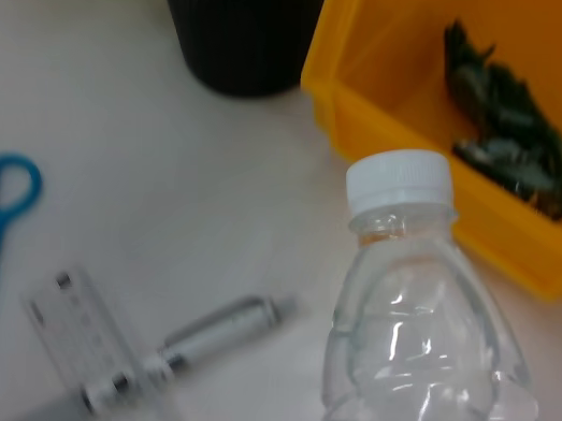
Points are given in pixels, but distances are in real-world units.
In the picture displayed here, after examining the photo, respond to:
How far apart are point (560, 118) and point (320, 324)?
0.471 feet

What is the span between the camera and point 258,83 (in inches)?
12.74

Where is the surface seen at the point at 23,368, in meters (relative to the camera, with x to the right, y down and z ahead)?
(-0.110, 0.067, 0.279)

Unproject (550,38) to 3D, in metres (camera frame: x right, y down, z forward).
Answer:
(0.121, -0.078, 0.296)

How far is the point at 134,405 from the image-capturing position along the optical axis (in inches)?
10.38

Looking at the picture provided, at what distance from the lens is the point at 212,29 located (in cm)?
29.8

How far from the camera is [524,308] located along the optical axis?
272mm

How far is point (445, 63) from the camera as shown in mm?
288

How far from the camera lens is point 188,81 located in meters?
0.343

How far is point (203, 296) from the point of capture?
287 millimetres

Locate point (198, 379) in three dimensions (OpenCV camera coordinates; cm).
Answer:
(-3.4, 7.0, 26.9)

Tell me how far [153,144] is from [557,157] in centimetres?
18.6

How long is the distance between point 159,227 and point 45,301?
0.060 meters

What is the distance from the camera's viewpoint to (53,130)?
33.6cm

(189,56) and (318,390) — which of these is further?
(189,56)

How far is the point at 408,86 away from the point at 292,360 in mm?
133

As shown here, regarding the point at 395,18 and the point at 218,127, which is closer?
the point at 395,18

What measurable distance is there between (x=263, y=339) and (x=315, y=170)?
8.6 cm

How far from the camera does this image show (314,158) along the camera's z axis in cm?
31.5

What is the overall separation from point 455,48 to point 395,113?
3.8 cm
